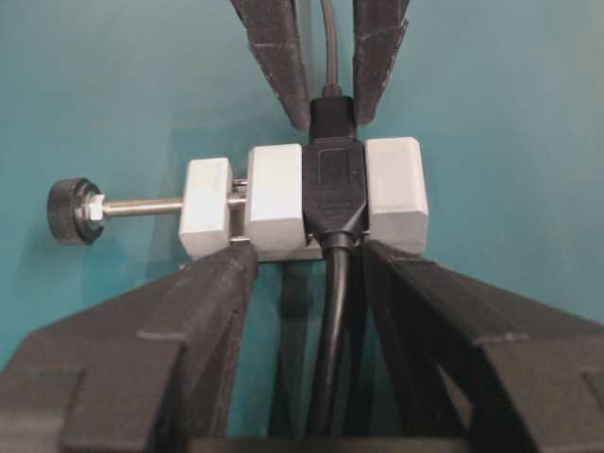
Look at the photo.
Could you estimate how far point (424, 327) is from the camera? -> 10.3 centimetres
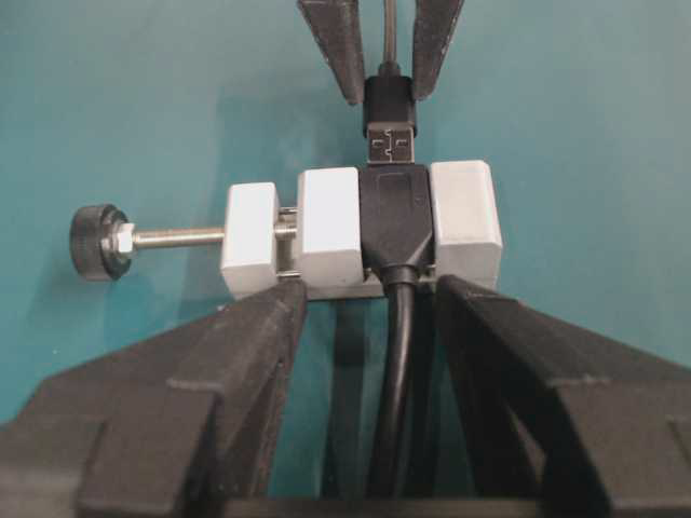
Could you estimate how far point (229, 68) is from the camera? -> 20.7 centimetres
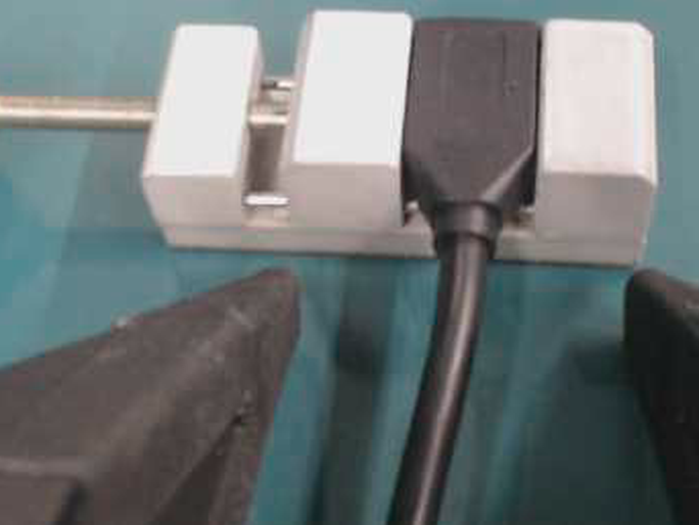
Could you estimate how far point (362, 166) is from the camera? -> 14.1 centimetres
